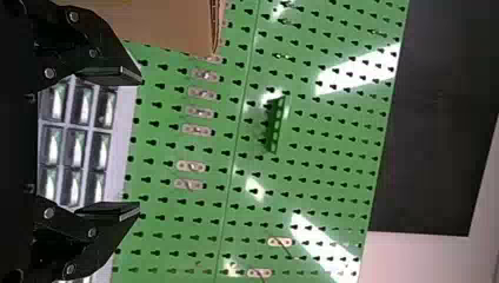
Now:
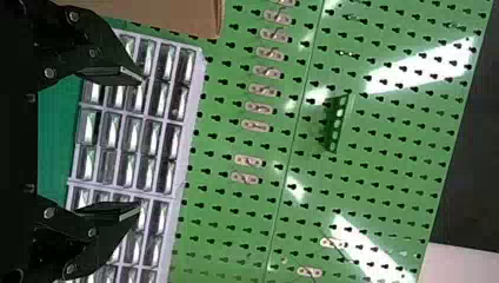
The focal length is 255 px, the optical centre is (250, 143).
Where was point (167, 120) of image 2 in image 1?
[94, 128]
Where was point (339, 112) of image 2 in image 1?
[278, 113]
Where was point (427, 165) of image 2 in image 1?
[362, 160]
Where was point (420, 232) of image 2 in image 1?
[360, 223]
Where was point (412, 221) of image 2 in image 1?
[352, 213]
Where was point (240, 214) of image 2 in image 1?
[186, 221]
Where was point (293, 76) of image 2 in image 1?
[233, 78]
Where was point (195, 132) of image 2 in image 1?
[132, 140]
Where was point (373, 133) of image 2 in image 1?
[312, 133]
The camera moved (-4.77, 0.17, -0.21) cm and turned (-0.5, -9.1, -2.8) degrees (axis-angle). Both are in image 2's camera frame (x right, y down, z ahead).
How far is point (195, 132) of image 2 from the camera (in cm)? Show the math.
In image 1: (132, 140)
Lens distortion: small
With the camera's turn undone = (132, 140) rotated by (0.5, 9.1, 2.8) degrees = (178, 134)
Shift in x = 178 − 195 = -17 px
Pixels from centre = 178 − 250 = -72 px
Depth = (focal length × move right − pixels from centre × move ahead) ÷ shift = (255 × (-4.77) − (-72) × (-0.21)) ÷ (-17) = (-1216.35 − 15.12) ÷ (-17) = -1231.47 ÷ (-17) = 72.4 cm
